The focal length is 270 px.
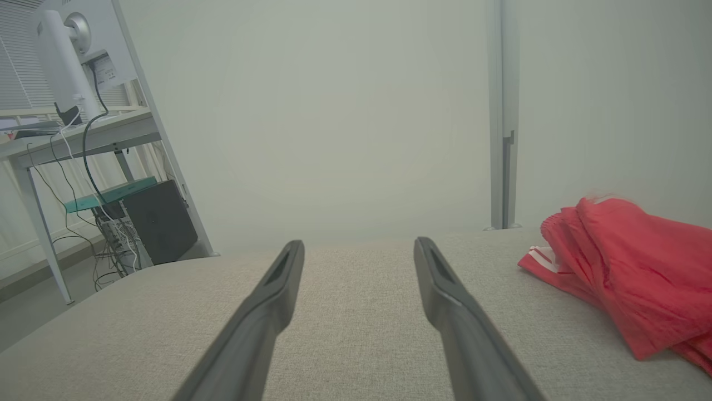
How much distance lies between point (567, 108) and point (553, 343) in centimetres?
66.5

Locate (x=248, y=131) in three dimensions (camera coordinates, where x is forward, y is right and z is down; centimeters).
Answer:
(82.6, -32.4, -27.4)

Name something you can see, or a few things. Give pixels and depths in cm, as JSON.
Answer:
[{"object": "desk", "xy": [124, 131], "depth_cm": 92.8}, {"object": "monitor", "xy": [58, 55], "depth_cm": 86.0}]

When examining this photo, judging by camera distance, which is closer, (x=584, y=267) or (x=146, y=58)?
(x=584, y=267)

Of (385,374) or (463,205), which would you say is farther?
(463,205)

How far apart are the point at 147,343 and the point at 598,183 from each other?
1.019 metres

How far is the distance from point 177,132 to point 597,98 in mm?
1179

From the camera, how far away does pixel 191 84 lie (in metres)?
0.796

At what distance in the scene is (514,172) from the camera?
2.416 ft

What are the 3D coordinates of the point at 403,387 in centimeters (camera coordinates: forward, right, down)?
(24.9, 4.4, 15.1)

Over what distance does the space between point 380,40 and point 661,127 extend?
722mm

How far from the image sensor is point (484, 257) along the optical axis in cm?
41.8

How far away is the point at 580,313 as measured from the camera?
0.276 metres

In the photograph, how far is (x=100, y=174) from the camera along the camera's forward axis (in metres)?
2.006

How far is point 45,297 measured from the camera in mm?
1373

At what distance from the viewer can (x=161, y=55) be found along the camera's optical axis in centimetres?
76.8

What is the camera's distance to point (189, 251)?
1.811 metres

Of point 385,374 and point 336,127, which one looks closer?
point 385,374
